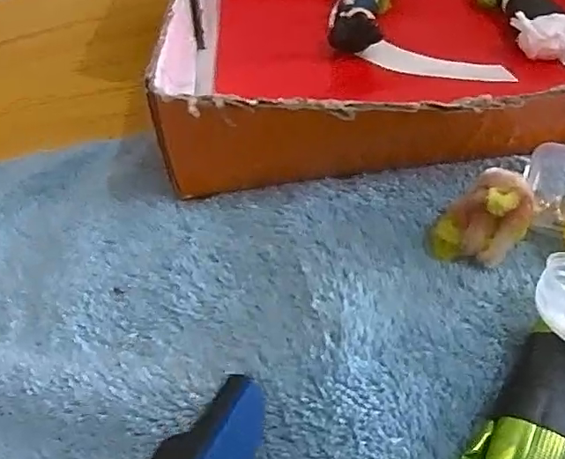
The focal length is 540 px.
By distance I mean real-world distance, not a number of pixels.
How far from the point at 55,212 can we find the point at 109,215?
25 millimetres

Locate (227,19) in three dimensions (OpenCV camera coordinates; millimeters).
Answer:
(-35, -115, 285)

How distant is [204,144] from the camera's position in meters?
0.172

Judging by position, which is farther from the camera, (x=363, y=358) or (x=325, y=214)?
(x=325, y=214)

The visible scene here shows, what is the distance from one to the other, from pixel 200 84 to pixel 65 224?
0.090 metres

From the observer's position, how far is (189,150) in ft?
0.571

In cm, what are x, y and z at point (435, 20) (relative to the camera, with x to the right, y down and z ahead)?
(7.8, -11.4, 27.0)

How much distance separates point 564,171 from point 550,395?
0.265 feet

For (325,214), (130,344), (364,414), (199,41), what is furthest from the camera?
(199,41)

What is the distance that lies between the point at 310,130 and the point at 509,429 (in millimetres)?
103

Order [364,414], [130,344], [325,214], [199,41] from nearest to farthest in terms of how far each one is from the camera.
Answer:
[364,414], [130,344], [325,214], [199,41]

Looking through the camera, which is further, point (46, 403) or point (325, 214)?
point (325, 214)

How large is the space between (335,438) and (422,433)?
0.022 meters

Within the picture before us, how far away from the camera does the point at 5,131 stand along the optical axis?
0.252 meters

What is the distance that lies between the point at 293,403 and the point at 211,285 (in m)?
0.047

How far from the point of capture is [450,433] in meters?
0.126

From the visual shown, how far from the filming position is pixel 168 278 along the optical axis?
0.559 ft

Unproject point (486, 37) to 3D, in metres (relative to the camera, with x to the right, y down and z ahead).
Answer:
(0.102, -0.102, 0.255)

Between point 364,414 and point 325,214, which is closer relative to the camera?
point 364,414

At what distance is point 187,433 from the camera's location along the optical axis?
9.6 centimetres

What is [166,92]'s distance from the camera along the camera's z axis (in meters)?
0.160

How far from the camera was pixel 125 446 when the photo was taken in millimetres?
134

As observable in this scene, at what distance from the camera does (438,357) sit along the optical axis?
0.141 m
